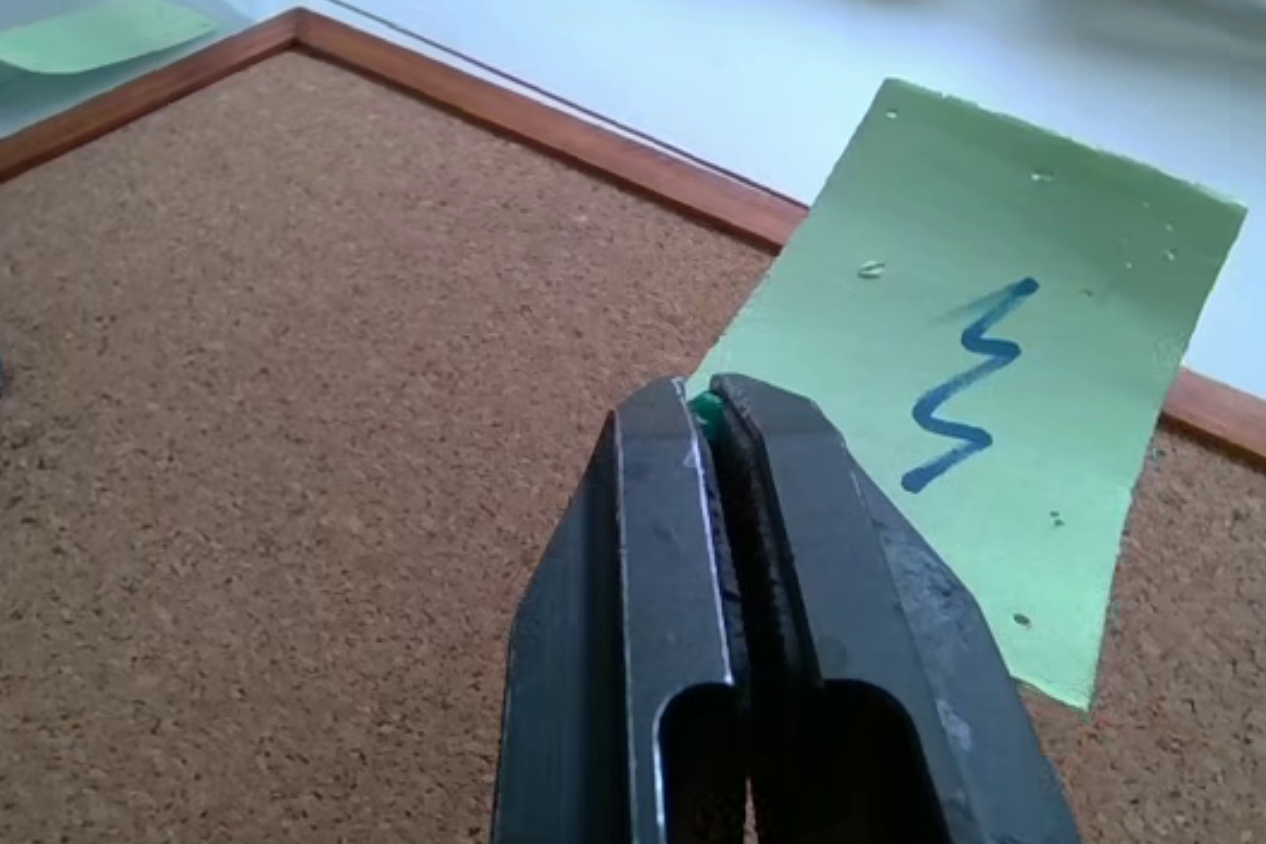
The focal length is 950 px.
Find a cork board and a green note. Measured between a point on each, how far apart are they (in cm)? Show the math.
Cork board: at (188, 598), depth ~ 17.0 cm
Green note: at (986, 293), depth ~ 12.9 cm
Offset in the image plane ~ 13.8 cm
Depth offset = 17.0 - 12.9 = 4.1 cm
Total distance = sqrt(offset in the image plane**2 + depth offset**2) = sqrt(13.8**2 + 4.1**2) = 14.4 cm
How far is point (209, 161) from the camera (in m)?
0.27
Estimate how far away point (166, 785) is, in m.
0.15
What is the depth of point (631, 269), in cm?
23.6
